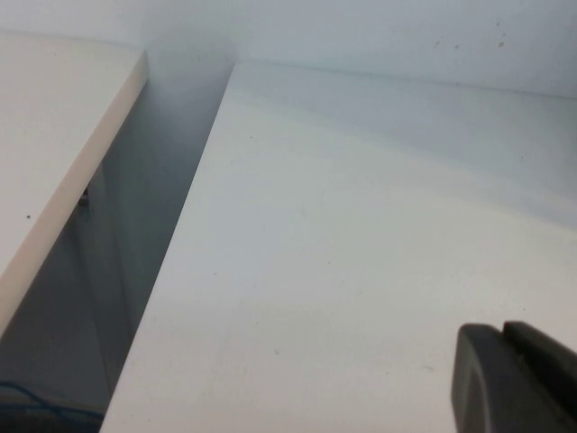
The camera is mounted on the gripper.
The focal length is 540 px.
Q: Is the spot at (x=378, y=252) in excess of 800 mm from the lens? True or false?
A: false
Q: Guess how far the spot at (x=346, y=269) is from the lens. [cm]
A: 35.5 cm
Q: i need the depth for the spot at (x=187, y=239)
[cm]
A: 36.4 cm
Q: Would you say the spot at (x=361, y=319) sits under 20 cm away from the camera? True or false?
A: false
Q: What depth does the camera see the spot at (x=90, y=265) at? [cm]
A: 74.4 cm
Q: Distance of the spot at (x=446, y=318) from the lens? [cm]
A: 32.9 cm
